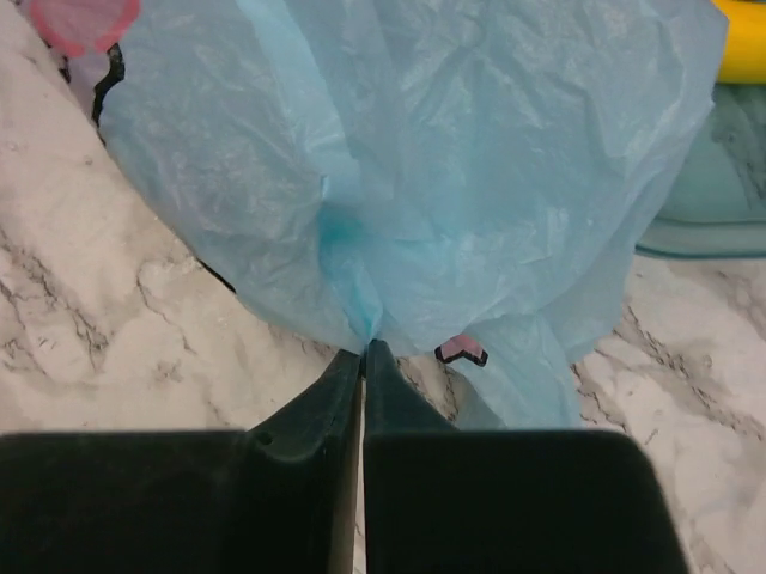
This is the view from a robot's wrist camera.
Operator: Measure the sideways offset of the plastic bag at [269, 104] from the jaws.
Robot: Left 0.024 m.
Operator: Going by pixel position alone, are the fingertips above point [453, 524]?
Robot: Yes.
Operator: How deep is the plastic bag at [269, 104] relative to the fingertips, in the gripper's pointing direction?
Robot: 0.035 m.
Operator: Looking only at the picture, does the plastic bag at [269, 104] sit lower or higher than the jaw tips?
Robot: Higher.
